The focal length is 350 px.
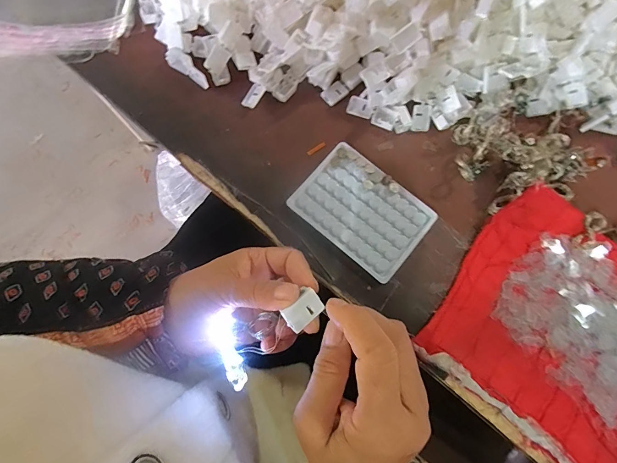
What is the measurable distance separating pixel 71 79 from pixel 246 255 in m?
1.27

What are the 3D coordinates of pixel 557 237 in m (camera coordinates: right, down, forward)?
(0.257, 0.006, 0.360)

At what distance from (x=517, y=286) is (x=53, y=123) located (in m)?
1.42

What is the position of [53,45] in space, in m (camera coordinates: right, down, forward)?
(-0.291, -0.213, 0.399)

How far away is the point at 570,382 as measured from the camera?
1.083 feet

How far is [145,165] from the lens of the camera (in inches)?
44.09

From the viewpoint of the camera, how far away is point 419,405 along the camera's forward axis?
0.623 ft

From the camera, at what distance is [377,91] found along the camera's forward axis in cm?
37.3

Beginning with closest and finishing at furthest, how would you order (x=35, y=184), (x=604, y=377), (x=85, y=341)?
(x=85, y=341), (x=604, y=377), (x=35, y=184)

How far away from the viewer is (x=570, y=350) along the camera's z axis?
1.097ft

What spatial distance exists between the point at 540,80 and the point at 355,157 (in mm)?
224

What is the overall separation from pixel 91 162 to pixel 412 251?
1.11m

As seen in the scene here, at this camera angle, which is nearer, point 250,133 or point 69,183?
point 250,133

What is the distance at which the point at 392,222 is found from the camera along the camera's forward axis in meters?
0.36

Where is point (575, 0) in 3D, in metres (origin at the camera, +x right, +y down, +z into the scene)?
(0.276, -0.238, 0.360)

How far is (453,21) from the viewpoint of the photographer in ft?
1.15

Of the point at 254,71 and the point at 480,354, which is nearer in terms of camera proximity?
the point at 480,354

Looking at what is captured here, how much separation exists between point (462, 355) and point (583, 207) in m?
0.22

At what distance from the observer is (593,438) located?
0.32 meters

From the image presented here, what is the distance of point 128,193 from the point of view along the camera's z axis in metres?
1.12

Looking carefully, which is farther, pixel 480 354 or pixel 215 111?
pixel 215 111

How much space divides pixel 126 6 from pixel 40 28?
0.10 metres

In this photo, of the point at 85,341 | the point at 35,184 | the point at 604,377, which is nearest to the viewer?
the point at 85,341
